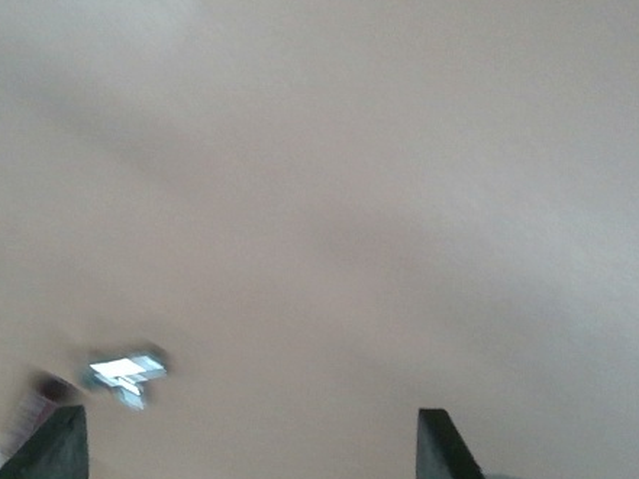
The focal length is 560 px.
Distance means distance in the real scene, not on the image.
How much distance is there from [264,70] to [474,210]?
6.85 inches

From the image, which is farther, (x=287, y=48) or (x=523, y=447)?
(x=523, y=447)

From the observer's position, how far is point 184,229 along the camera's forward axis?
15.54 inches

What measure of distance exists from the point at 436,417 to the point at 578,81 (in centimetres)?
31.5

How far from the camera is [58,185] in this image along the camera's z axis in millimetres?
386

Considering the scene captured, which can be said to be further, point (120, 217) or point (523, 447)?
point (523, 447)

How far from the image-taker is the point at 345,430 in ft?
1.413

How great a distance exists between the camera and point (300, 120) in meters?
0.381

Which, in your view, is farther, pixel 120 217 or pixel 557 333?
pixel 557 333

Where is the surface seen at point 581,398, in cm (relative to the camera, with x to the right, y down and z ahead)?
(19.5, 11.9, 43.0)

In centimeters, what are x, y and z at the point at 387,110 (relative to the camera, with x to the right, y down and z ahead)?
(4.6, -8.7, 38.2)

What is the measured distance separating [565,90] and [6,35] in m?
0.379

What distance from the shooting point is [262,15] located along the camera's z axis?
0.366 meters

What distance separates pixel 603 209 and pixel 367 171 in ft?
0.547

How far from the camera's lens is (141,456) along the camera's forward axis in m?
0.431

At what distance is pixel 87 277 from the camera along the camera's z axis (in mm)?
400

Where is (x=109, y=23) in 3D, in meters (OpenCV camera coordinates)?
(-0.141, -0.145, 0.364)

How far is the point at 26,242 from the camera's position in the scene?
1.291 ft

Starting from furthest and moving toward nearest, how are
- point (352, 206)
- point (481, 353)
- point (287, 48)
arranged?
point (481, 353), point (352, 206), point (287, 48)

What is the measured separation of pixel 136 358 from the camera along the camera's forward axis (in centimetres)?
40.6

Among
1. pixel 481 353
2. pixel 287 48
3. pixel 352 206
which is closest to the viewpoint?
pixel 287 48

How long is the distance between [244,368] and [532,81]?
0.285m

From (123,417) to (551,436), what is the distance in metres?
0.325
